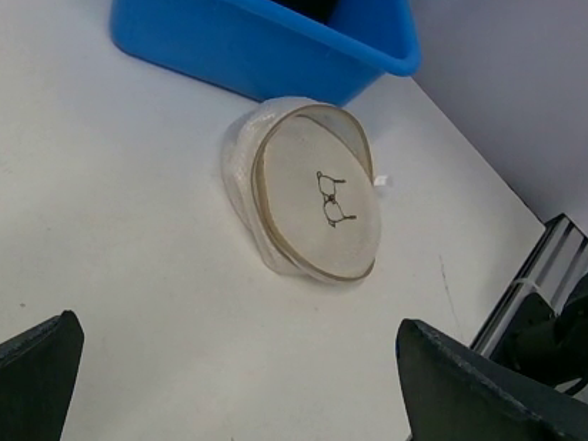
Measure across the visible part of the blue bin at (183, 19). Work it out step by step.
Real size: about 29.8 cm
Opposite edges: (112, 10), (408, 10)
Apparent size = 408 - 112 = 296 px
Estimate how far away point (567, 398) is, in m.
0.092
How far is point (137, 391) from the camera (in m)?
0.397
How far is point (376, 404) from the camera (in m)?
0.490
